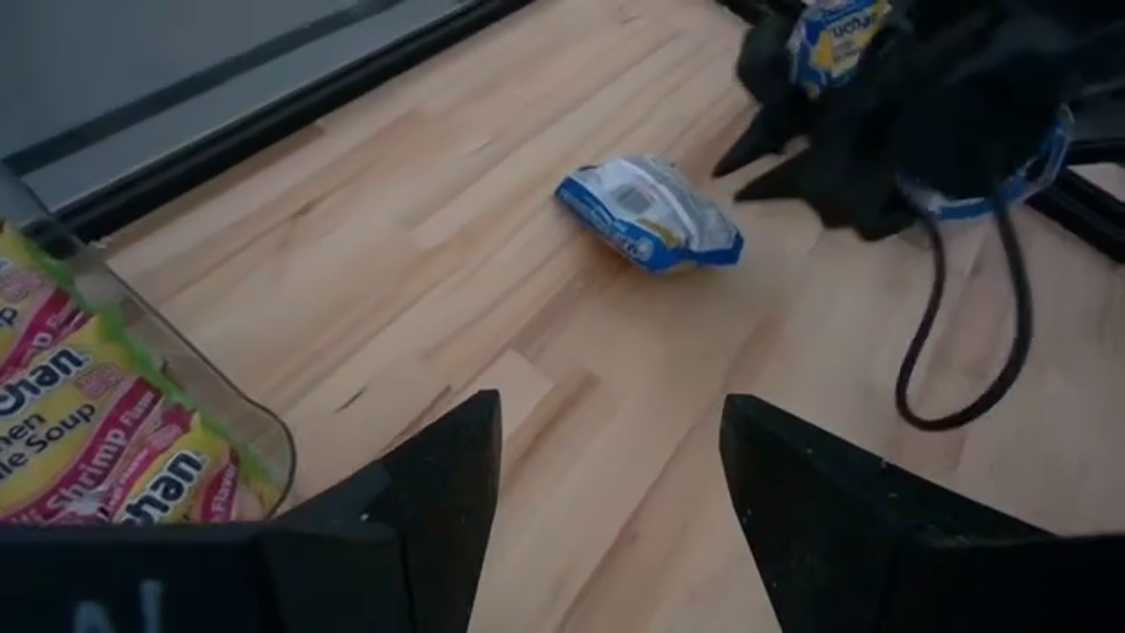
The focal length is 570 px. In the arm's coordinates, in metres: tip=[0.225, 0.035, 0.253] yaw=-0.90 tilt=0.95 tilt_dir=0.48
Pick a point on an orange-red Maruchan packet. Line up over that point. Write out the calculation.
Orange-red Maruchan packet: at (41, 315)
Going straight down, the gripper lands at: (465, 601)
Error right in the picture ≈ -0.220 m
Error up in the picture ≈ 0.104 m
Picture right, in the arm's axes = (cos(yaw), sin(yaw)) = (cos(-0.90), sin(-0.90)) = (0.622, -0.783)
Picture up, in the arm's axes = (-sin(yaw), cos(yaw)) = (0.783, 0.622)
Move = error right * picture right + error up * picture up = -0.220 * (0.622, -0.783) + 0.104 * (0.783, 0.622) = (-0.055, 0.237) m
New position = tip + move = (0.225, 0.035) + (-0.055, 0.237) = (0.170, 0.272) m
Distance to move = sqrt((-0.055)^2 + 0.237^2) = 0.243 m
Lined up already (within 0.02 m)? 0.243 >= 0.02, so no
